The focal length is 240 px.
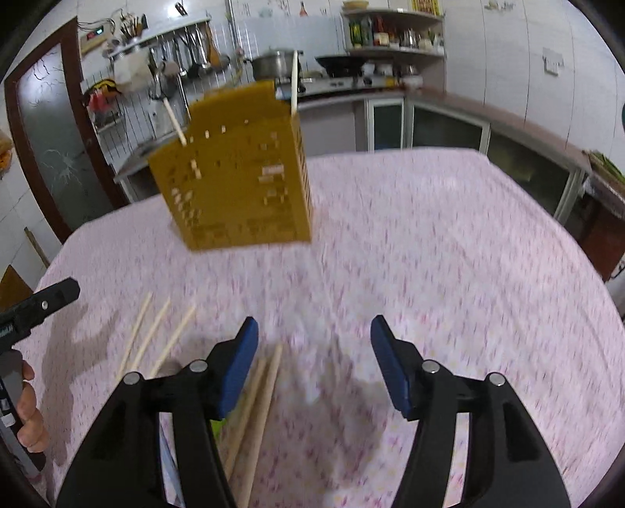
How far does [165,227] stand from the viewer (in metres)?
0.318

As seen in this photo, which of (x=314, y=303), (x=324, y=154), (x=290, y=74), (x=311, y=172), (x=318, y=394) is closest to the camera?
(x=318, y=394)

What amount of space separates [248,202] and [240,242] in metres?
0.052

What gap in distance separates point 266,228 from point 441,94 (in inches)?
63.67

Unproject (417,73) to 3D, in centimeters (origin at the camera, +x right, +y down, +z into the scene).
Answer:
(80.1, -140.6, 132.0)

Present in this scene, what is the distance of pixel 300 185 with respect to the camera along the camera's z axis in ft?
0.692

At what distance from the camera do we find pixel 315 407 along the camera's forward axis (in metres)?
0.137

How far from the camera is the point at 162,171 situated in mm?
195

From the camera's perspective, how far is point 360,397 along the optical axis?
138 millimetres

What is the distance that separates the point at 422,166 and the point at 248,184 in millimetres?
292

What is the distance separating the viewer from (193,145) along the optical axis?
179mm

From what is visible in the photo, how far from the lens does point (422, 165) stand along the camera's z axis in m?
0.352

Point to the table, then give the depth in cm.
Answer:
(449, 235), 23.1 cm

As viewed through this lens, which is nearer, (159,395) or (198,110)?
(159,395)

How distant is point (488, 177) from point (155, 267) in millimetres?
519

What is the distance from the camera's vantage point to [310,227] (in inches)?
9.67

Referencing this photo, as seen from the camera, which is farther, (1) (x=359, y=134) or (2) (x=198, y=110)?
(1) (x=359, y=134)

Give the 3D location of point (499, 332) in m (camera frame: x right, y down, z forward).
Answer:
(0.152, 0.062, 0.146)
